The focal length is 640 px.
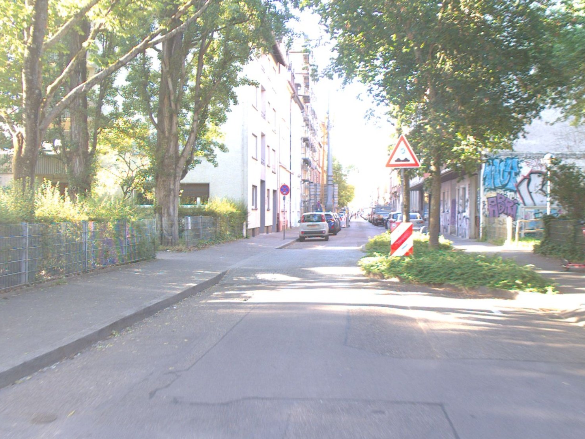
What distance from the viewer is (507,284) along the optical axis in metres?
12.1

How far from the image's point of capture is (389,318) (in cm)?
936

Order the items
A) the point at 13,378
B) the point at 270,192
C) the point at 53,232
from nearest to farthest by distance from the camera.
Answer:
the point at 13,378 → the point at 53,232 → the point at 270,192

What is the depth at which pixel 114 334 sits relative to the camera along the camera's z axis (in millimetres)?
8620

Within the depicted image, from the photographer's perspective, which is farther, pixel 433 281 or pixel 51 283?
pixel 433 281

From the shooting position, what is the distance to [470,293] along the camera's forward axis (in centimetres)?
1255

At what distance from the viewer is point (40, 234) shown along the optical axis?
11840 millimetres

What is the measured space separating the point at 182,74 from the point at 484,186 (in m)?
16.0

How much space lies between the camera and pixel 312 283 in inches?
568

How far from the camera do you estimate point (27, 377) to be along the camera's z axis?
21.0ft

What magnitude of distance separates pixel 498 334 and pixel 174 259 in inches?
510

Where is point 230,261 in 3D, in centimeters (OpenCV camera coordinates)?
(-183, 121, 1916)

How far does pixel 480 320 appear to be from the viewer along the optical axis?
9301 mm

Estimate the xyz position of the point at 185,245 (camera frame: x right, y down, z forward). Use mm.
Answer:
(-3908, 899, 23539)

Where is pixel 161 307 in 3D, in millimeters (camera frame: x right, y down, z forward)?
(-2189, 1398, 10711)

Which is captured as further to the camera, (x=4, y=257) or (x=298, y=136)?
(x=298, y=136)

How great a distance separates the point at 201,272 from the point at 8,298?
5979 millimetres

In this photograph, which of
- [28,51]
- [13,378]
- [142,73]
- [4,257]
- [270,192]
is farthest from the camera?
[270,192]

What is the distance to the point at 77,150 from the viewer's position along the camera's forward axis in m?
24.3

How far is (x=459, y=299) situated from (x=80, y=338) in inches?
270

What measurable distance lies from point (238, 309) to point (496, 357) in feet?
16.0

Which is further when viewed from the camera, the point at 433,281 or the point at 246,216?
the point at 246,216

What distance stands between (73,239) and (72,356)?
6.38 meters
